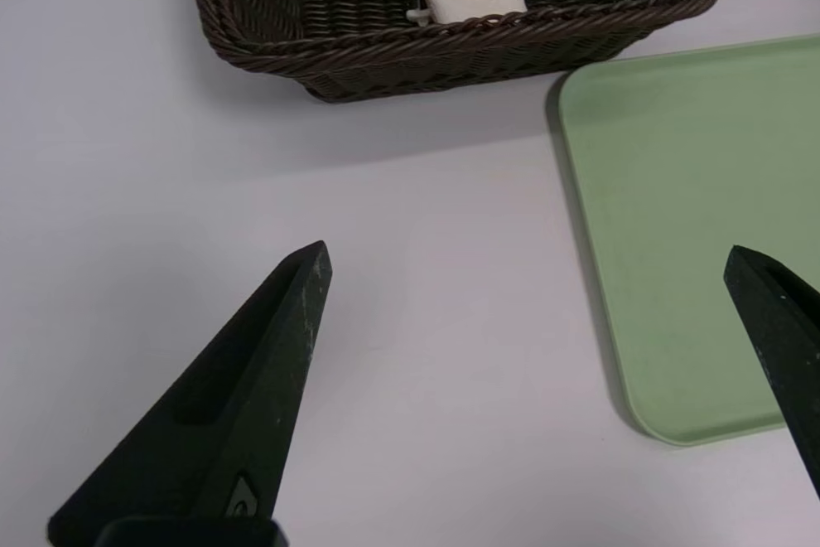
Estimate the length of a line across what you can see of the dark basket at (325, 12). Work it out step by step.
Actual size ≈ 26.6 cm
Opposite edges: (207, 38), (643, 38)
Size in pixels = 643 − 207 = 436 px
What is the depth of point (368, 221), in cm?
36.5
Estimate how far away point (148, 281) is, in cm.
34.9
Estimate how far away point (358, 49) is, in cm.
28.4
